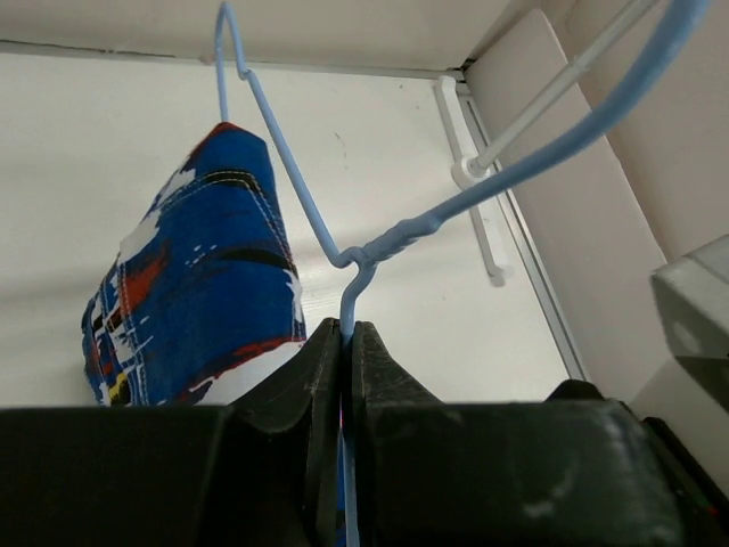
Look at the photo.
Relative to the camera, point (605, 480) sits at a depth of 3 centimetres.
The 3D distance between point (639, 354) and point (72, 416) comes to 80 centimetres.
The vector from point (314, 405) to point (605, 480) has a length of 6 centimetres.
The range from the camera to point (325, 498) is 9 centimetres.
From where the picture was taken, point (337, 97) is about 69 centimetres away.
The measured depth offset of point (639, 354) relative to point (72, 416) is 65 centimetres.
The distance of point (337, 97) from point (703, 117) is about 53 centimetres.
